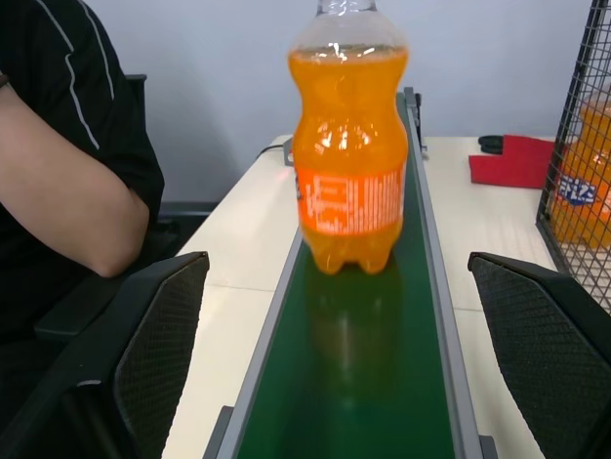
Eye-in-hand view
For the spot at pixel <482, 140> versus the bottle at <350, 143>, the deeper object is the spot at pixel <482, 140>.
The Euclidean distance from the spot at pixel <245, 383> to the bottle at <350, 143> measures 121 mm.
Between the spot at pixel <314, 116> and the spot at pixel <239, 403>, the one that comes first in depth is the spot at pixel <239, 403>.
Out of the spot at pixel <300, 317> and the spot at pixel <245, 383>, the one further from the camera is the spot at pixel <300, 317>.
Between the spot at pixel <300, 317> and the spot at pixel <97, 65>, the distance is 460 mm.
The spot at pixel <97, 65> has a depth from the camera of 480 mm.
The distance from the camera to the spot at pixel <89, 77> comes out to 469 mm.
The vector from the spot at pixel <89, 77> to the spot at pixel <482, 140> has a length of 529 mm.
